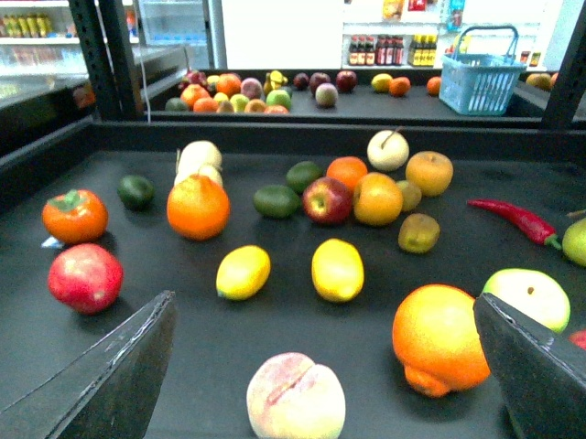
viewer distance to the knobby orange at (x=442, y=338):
0.319 m.
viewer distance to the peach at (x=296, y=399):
0.276 m.
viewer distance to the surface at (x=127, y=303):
0.468 m.
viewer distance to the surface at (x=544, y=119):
1.072 m.
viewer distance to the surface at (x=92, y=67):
1.199 m.
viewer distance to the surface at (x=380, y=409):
0.344 m.
